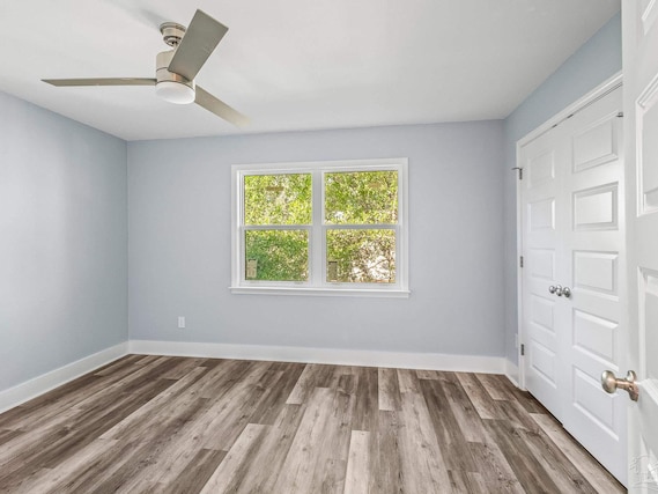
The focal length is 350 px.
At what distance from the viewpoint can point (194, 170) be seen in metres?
3.92

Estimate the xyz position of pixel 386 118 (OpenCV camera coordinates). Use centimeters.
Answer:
(56, -124, 337)

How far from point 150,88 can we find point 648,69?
2.95 m

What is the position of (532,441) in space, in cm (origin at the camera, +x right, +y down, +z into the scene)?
(132, 126, 227)

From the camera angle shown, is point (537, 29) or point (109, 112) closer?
point (537, 29)

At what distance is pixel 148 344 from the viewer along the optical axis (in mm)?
3983

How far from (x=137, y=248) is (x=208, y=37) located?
125 inches

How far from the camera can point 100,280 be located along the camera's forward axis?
361 centimetres

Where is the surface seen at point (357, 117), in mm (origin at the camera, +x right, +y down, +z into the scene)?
(274, -1239, 3331)

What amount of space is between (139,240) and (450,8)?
3.76 meters

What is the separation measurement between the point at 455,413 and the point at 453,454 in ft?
1.78

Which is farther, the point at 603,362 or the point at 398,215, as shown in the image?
the point at 398,215

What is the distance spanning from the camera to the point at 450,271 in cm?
353

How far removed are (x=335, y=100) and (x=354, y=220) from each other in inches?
50.1

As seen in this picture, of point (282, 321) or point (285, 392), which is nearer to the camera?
point (285, 392)

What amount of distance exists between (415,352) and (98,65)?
357cm

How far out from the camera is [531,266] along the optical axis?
9.47 feet

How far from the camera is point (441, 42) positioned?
2089mm

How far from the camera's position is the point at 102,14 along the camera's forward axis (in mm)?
1786

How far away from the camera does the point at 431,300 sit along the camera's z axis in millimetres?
3560

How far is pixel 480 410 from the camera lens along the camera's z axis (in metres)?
2.70

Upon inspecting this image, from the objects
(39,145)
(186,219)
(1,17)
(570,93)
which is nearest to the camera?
(1,17)

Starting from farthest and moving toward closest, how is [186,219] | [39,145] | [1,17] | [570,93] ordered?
[186,219] → [39,145] → [570,93] → [1,17]
